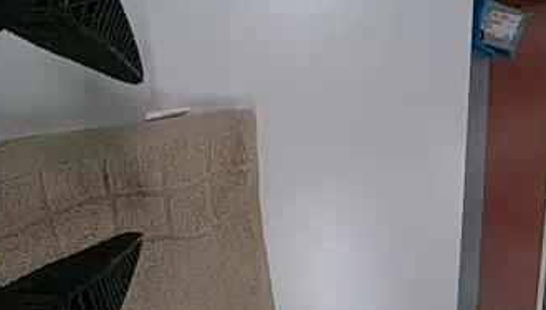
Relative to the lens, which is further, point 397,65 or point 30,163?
point 397,65

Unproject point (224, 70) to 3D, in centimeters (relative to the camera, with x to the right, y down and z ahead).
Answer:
(-3.1, -5.3, 22.6)

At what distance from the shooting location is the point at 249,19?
0.230m

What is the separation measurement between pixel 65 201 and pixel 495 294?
2.707m

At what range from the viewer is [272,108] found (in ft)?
0.814

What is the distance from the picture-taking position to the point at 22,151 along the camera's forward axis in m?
0.173

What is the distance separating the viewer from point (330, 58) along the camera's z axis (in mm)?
268

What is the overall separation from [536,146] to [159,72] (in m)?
2.717

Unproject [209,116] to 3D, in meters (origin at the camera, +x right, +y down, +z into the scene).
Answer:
(-0.040, -0.024, 0.224)

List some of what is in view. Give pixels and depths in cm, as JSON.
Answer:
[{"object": "little white tag", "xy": [167, 113], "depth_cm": 21.2}]

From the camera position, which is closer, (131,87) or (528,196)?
(131,87)

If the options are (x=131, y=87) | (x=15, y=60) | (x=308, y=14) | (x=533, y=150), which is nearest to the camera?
(x=15, y=60)

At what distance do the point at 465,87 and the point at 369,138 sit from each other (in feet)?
0.460

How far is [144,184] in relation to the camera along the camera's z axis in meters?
0.208

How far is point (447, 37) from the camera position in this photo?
33.5 centimetres

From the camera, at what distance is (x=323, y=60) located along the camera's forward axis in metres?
0.265

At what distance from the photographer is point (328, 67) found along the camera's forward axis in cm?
26.8

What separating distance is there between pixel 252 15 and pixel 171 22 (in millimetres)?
53
